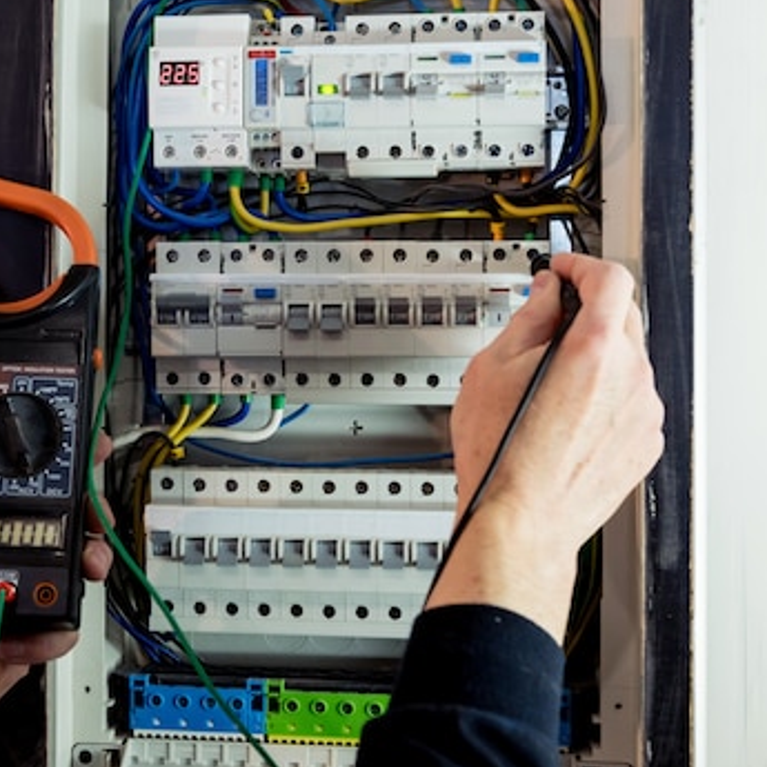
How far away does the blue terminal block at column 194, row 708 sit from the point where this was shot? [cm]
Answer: 86.9 cm
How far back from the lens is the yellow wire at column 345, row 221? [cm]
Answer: 88.0 cm
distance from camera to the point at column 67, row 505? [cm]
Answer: 81.5 cm
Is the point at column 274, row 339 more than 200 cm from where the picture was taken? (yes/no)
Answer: No
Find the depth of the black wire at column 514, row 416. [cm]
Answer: 74.5 cm
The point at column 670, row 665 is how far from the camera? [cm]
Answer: 80.6 cm
